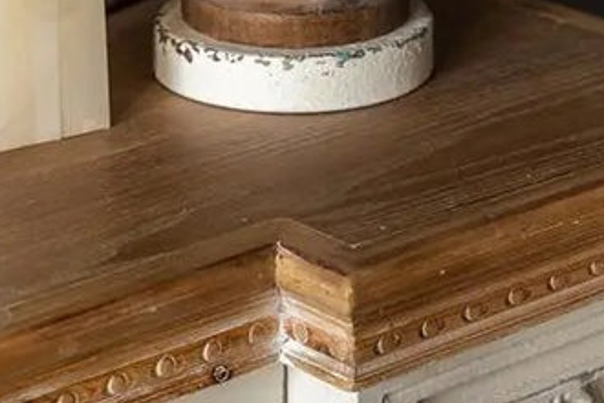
The overall length of the distressed white lamp base at (293,68) works out to 13 cm.
The distance between the camera and the distressed white lamp base at (293,68) comes out to 173 cm.
